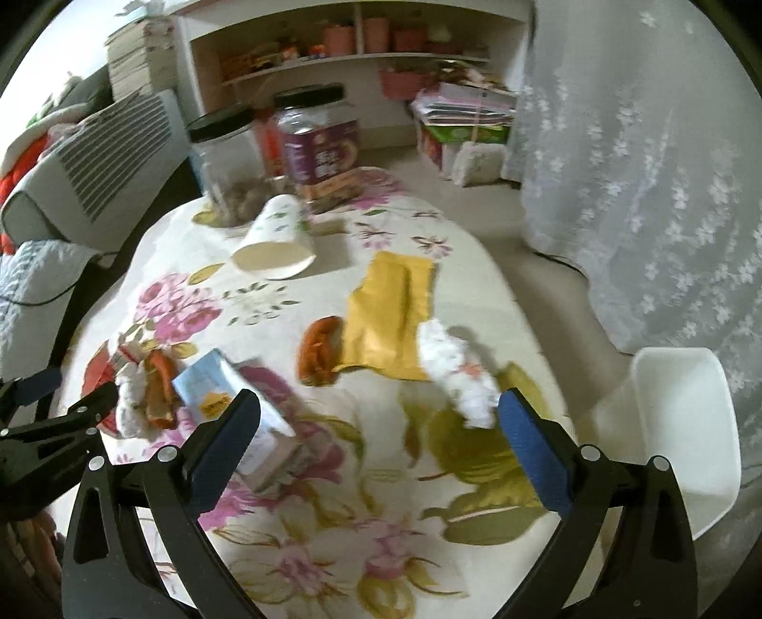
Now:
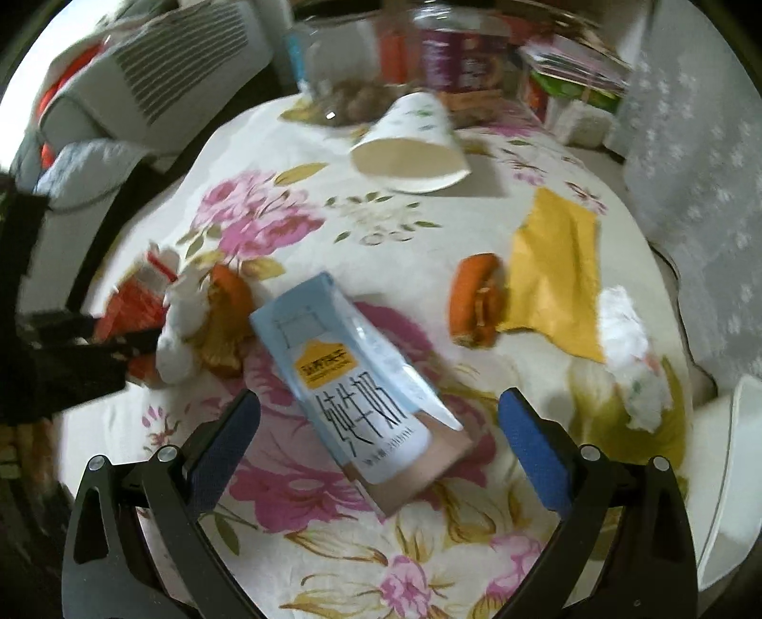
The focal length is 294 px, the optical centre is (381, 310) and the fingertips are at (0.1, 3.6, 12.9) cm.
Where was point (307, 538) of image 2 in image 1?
[227, 531]
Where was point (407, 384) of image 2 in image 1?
[264, 413]
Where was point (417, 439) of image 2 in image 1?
[268, 445]
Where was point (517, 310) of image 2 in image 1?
[350, 354]
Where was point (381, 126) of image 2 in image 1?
[251, 232]
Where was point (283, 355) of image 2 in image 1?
[192, 403]
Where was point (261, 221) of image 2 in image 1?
[181, 314]
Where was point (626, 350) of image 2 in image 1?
[440, 366]
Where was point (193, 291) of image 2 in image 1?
[134, 373]
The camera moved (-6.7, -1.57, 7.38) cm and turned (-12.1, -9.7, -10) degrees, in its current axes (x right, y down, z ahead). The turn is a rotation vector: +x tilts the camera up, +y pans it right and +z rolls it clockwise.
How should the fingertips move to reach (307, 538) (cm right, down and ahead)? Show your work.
Same point in image 1: (227, 531)
Lens distortion: too large to triangulate
Depth ≈ 11.7 cm
Right of the camera ≈ -3.9 cm
Down from the camera ≈ 12.0 cm
From the fingertips = (right, down, depth) - fingertips = (-3.9, 12.0, 11.7) - (0.1, 3.6, 12.9) = (-4.0, 8.4, -1.2) cm
Would closing now pinch that exact spot? no
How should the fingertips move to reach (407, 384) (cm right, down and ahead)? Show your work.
Same point in image 1: (264, 413)
Lens distortion: too large to triangulate
Depth ≈ 12.9 cm
Right of the camera = (x - centre x) × depth / focal length = (407 - 381) × 12.9 / 294 = 1.1 cm
Down from the camera = (y - centre y) × depth / focal length = (384 - 310) × 12.9 / 294 = 3.2 cm
From the fingertips = (right, down, depth) - fingertips = (1.1, 3.2, 12.9) - (0.1, 3.6, 12.9) = (1.0, -0.4, 0.0) cm
Would closing now pinch that exact spot? yes
